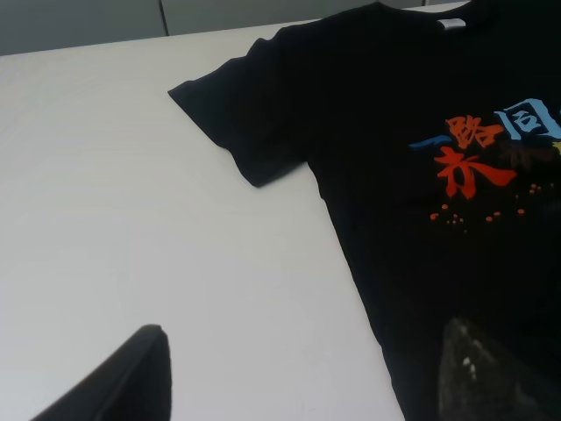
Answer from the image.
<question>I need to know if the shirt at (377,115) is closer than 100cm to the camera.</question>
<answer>Yes</answer>
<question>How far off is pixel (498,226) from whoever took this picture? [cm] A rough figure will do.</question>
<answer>Roughly 47cm</answer>
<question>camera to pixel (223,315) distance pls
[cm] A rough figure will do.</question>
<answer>Roughly 42cm</answer>
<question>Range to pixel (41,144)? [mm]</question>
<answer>Roughly 552mm</answer>
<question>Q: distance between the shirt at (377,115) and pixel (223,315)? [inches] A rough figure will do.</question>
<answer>Roughly 11in</answer>
